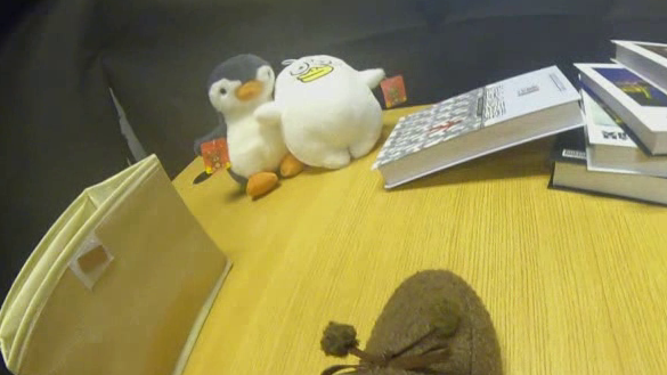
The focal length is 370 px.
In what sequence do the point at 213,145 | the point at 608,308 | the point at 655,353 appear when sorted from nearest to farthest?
the point at 655,353 → the point at 608,308 → the point at 213,145

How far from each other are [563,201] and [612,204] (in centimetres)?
5.0

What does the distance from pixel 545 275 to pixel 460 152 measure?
184mm

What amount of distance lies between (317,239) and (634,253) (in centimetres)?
33.0

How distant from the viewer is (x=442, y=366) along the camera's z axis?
6.48 inches

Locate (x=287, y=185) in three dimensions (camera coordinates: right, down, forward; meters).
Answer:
(-0.071, -0.006, 0.577)

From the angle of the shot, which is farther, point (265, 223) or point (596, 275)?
point (265, 223)

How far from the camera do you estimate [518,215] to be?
0.326 metres

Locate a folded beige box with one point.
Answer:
(119,307)

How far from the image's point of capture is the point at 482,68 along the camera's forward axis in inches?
28.21

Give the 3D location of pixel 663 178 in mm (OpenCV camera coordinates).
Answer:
(299, -31, 254)

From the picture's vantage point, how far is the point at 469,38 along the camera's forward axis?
27.23 inches

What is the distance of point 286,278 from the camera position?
1.298ft

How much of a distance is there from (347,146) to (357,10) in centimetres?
41.9

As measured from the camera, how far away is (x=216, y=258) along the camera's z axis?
432 mm

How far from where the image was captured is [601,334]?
190 mm

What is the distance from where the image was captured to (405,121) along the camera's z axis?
0.554m

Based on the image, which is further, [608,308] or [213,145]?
[213,145]
